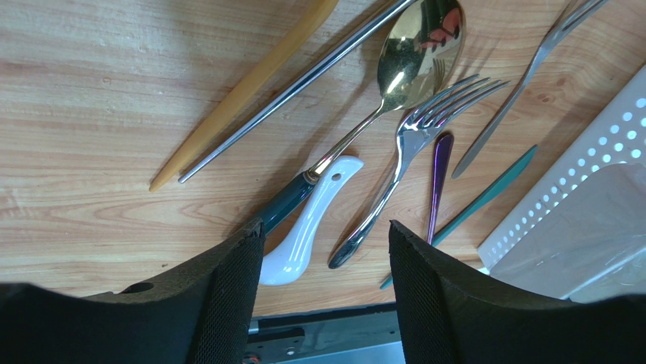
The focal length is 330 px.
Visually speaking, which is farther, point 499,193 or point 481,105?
point 499,193

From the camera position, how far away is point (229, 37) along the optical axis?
0.122 m

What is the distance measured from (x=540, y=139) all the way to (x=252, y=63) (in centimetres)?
18.8

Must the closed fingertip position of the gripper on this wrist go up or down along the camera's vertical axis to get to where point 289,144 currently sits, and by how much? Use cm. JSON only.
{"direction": "up", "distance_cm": 4.0}

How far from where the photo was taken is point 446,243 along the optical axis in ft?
0.967

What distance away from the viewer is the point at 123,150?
0.489 ft

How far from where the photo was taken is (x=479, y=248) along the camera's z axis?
1.023ft

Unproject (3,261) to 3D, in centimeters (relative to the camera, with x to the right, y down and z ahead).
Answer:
(-18.6, 4.4, 18.7)

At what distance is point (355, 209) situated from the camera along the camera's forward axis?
0.735 feet

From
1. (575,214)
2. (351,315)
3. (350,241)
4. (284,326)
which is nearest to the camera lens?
(575,214)

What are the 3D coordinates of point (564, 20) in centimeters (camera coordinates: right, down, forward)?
(10.8, -7.5, 14.8)

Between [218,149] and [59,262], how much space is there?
136mm

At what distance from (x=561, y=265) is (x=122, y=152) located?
241 millimetres

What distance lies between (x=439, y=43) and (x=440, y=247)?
8.10 inches

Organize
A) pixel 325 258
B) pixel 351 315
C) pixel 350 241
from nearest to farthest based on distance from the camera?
1. pixel 350 241
2. pixel 325 258
3. pixel 351 315

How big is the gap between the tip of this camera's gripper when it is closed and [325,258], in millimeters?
125

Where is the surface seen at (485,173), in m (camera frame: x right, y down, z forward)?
(0.109, -0.008, 0.227)

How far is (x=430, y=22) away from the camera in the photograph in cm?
13.3

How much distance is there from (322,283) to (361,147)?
16.5 cm

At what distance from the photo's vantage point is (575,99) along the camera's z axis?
19.0 centimetres

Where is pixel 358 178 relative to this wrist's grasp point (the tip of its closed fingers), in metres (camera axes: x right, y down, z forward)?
(0.019, -0.023, 0.051)

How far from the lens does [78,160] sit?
148 millimetres

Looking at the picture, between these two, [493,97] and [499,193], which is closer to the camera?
[493,97]

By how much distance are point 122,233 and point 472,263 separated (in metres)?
0.316

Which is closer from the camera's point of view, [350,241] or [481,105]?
[481,105]

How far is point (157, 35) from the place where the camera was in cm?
11.7

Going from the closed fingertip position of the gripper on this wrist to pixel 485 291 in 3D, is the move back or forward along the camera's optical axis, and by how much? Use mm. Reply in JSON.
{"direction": "back", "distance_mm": 77}
